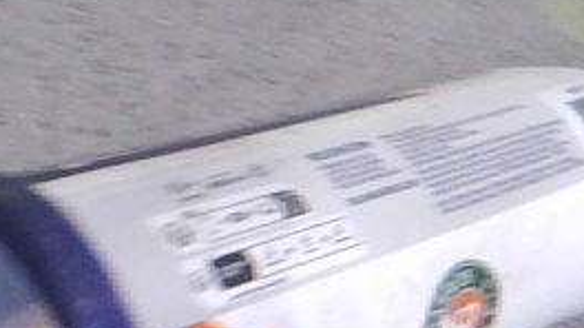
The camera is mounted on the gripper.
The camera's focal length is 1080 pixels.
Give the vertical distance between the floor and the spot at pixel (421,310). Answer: about 7.1 cm
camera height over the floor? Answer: about 22.3 cm
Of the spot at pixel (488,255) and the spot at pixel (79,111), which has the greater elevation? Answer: the spot at pixel (488,255)
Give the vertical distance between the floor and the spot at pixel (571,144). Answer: about 7.2 cm
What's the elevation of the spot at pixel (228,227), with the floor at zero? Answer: about 7.4 cm
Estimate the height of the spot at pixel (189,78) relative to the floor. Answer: about 0.0 cm
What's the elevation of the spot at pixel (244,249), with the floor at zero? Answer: about 7.6 cm
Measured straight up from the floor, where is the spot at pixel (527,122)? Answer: about 7.1 cm
